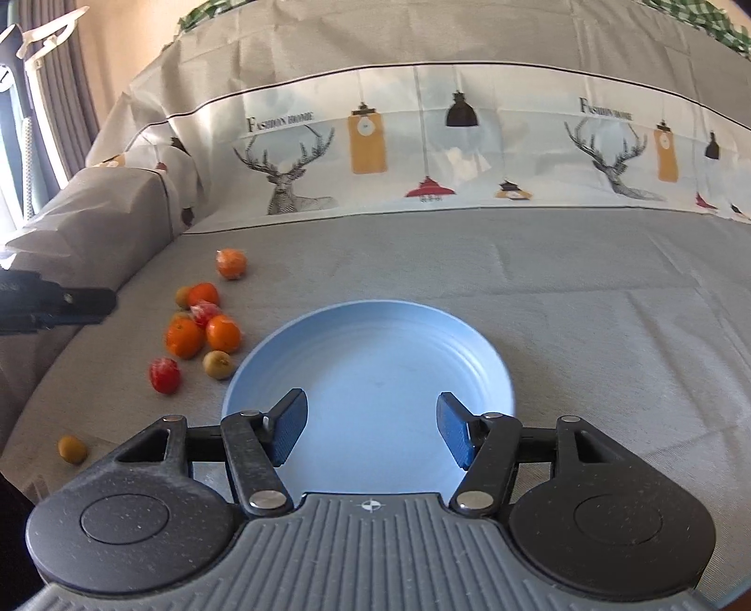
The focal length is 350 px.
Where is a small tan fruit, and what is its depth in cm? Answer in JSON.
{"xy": [217, 364], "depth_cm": 27.6}
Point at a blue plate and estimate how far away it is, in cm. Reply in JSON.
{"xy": [371, 365], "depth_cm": 27.5}
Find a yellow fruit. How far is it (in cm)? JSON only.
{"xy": [181, 298], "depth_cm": 36.6}
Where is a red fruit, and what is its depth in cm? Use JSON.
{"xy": [165, 376], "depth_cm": 26.7}
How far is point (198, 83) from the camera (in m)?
0.508
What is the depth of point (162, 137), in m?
0.540
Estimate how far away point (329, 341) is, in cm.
29.5
